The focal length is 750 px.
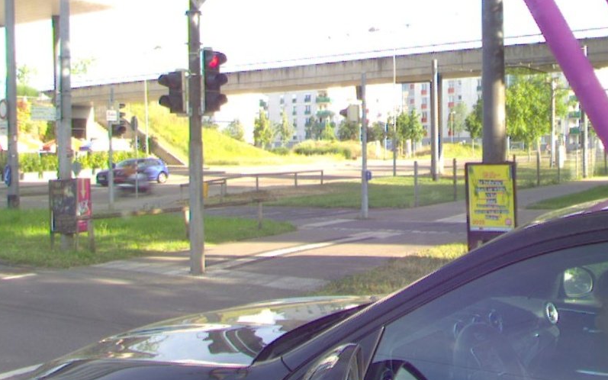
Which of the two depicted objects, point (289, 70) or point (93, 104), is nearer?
point (289, 70)

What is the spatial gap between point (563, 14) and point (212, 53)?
493 inches

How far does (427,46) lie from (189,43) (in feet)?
118

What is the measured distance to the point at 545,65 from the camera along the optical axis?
39.7 meters

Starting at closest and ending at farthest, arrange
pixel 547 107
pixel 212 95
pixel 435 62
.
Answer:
1. pixel 212 95
2. pixel 435 62
3. pixel 547 107

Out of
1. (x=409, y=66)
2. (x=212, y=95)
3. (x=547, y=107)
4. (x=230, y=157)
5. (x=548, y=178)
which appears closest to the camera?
(x=212, y=95)

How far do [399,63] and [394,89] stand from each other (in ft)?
8.59

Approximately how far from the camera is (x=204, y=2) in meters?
10.4

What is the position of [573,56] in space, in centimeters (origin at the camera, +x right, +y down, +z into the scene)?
(696, -332, 1875)

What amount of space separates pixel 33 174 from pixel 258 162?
23.1 meters

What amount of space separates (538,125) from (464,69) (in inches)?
690

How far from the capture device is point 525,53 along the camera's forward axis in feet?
134

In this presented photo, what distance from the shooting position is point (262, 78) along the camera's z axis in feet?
171

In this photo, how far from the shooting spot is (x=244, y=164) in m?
64.5

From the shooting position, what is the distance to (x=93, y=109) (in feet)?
223

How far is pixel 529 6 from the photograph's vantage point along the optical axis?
63.8ft

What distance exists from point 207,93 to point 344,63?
127ft

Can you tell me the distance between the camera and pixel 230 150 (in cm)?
7443

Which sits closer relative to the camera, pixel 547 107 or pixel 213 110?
pixel 213 110

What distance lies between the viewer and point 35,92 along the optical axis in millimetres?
66343

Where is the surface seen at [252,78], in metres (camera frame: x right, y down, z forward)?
(-3.45, -7.55, 52.50)

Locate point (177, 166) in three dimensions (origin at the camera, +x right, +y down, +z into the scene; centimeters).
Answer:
(-1017, -184, 6198)

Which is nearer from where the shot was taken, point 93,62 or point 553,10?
point 553,10
